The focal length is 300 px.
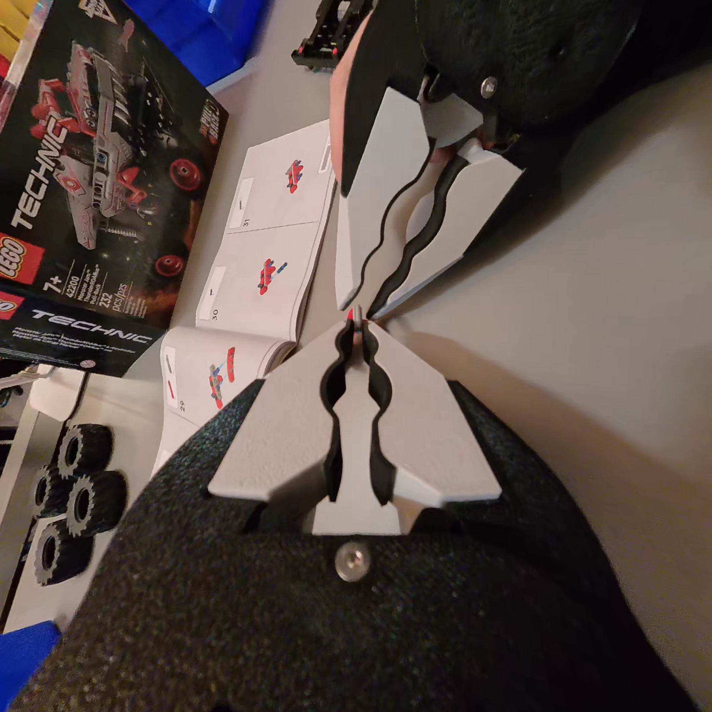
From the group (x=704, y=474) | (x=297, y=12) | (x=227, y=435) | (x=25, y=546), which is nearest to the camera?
(x=227, y=435)

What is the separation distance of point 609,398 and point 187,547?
0.525 feet

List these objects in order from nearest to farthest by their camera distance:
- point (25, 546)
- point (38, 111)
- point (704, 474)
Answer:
1. point (704, 474)
2. point (38, 111)
3. point (25, 546)

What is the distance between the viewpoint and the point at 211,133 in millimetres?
330

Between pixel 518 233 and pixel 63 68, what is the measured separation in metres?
0.352

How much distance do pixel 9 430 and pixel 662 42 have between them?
7.178 ft

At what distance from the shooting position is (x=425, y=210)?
0.193m

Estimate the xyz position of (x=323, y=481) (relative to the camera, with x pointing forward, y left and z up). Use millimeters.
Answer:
(70, 8, -30)

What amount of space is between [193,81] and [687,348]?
1.483 ft

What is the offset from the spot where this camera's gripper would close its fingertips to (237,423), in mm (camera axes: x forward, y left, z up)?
(-72, 32, -33)

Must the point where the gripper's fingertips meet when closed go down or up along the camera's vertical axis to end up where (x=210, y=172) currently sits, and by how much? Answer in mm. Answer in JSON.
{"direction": "up", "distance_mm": 190}

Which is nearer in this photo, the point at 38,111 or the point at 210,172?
the point at 38,111

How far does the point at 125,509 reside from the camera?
0.283 metres

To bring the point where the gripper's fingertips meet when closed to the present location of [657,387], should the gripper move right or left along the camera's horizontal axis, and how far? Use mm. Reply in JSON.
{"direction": "right", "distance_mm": 124}

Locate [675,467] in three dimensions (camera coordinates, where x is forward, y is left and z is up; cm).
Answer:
(11.6, -12.4, -4.3)

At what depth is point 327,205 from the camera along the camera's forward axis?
0.774 ft

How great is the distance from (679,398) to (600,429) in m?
0.030

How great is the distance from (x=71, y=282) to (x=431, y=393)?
0.306 meters

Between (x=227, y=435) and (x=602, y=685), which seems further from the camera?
(x=227, y=435)

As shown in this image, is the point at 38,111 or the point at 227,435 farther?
the point at 38,111

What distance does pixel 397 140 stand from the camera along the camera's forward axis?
0.118 m

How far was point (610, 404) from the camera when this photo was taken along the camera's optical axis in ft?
0.423

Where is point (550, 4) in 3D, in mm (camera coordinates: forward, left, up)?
(94, -61, 111)

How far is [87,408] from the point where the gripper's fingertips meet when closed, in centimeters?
39.5

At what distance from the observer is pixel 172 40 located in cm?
33.3

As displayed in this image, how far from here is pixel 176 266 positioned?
1.025ft

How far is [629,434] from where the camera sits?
124mm
